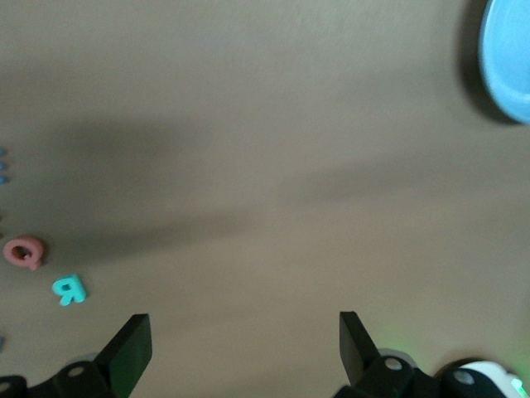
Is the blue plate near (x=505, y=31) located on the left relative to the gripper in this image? no
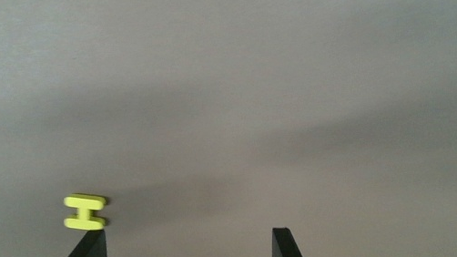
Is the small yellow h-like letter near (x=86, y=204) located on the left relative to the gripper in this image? yes
